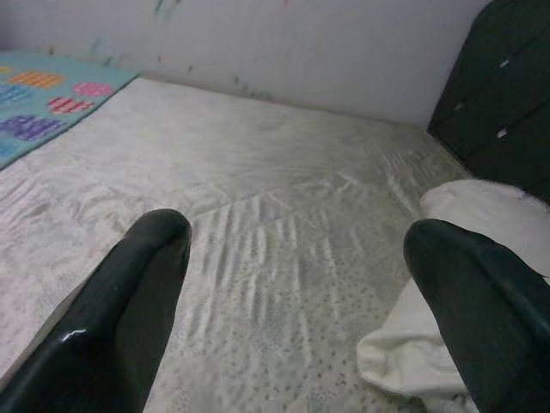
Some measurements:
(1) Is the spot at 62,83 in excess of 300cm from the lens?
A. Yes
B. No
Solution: B.
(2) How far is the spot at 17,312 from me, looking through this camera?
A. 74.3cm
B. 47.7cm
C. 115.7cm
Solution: B.
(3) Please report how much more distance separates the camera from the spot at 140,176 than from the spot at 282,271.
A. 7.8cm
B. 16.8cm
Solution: B.
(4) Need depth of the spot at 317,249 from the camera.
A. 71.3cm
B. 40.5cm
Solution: A.
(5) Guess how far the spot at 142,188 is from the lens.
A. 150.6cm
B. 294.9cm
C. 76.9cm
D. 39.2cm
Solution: C.
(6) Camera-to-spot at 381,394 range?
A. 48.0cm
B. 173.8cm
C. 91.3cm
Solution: A.
